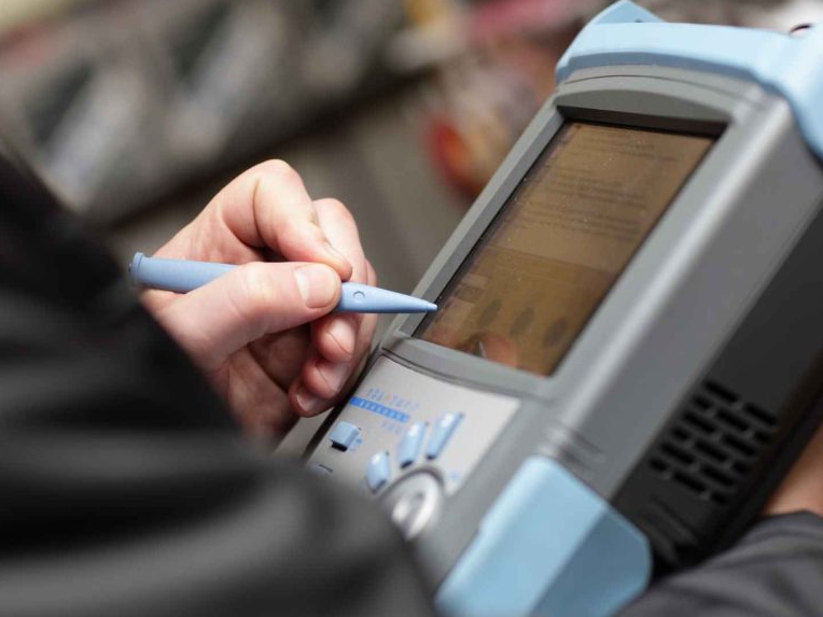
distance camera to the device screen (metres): 0.603
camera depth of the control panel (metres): 0.570
